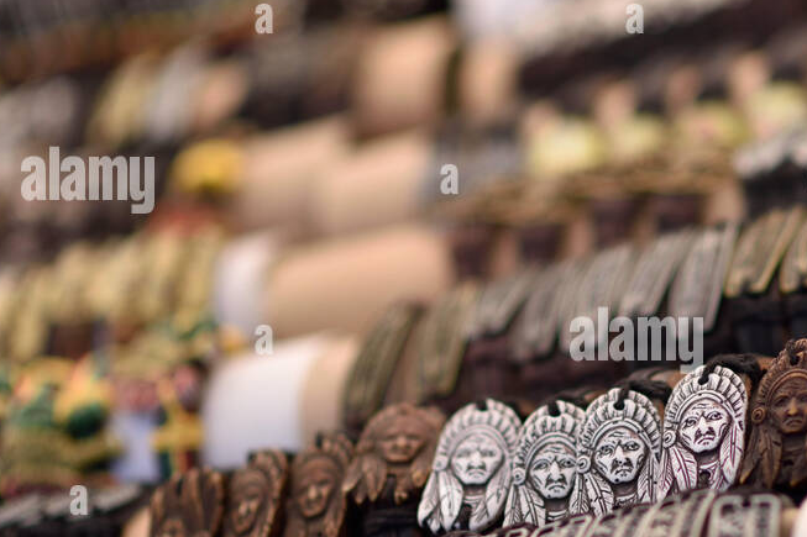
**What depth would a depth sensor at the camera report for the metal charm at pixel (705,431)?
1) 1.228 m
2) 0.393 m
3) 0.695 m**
3

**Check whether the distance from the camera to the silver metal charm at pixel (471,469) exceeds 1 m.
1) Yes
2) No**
2

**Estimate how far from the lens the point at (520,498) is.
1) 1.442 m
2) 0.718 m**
2

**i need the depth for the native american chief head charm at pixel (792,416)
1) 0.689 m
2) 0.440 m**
1

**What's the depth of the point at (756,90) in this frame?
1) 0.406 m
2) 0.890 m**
2

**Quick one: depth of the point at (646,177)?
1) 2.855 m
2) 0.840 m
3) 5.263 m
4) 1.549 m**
2

